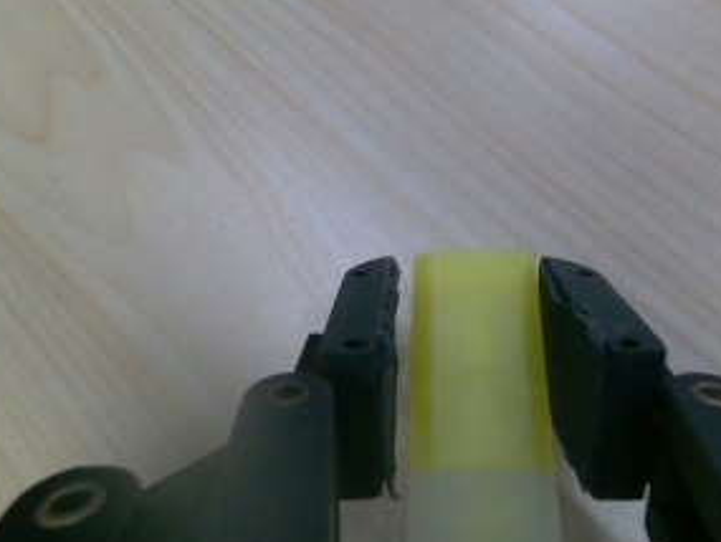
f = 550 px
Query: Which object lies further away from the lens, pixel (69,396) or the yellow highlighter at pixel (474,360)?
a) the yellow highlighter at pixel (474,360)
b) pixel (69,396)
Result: b
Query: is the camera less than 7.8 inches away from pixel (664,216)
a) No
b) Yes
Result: b
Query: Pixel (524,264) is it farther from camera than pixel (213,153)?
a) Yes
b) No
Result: b
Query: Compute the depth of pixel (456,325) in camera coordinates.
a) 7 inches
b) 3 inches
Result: b
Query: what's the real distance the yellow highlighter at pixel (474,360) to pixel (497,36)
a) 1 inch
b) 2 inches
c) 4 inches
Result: c
